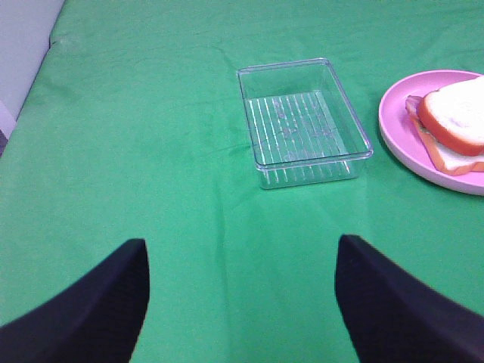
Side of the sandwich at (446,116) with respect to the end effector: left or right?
right
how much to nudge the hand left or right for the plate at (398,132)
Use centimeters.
right by 21.3 cm
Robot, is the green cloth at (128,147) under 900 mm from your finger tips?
yes
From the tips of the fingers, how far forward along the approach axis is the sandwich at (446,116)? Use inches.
about 13.1 in
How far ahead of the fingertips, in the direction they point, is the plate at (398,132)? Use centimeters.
about 37.0 cm
